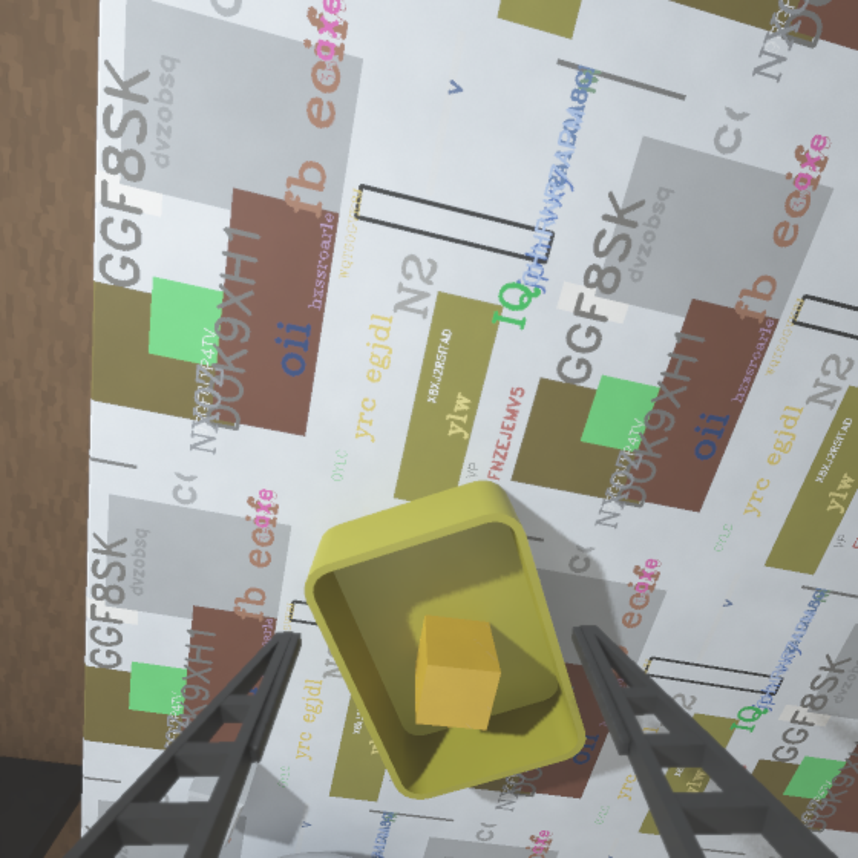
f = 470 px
- jaw tips to the block at 455,673 forward along the gripper's pointing direction: 0.079 m
- Euclidean distance to the tray at 455,586 from fingertips: 0.133 m
- Wrist image vertical direction from the gripper's centerline for the block at 455,673: down
- pixel 734,259 forward offset from the gripper tips along the gripper's pointing direction: 0.123 m
